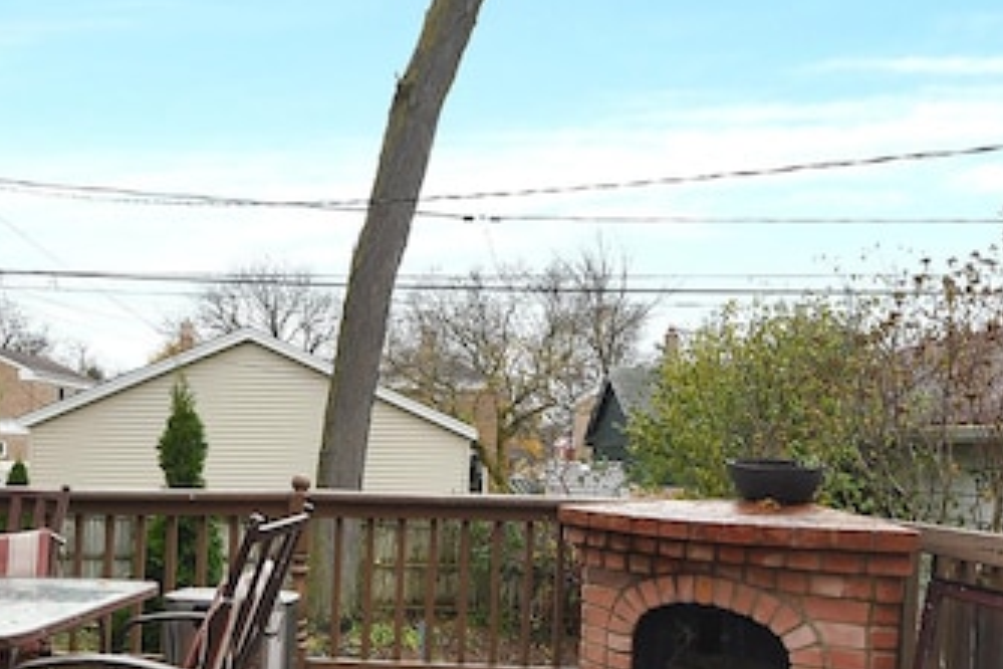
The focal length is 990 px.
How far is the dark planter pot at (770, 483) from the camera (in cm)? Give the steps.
Opposite edges: (729, 478), (822, 483)
True size ≈ 33.3 cm
Size in the image = √((822 − 729)² + (483 − 478)²) = 93 px
Depth = focal length × true size / size in the image = 990 × 33.3 / 93 = 354.5 cm
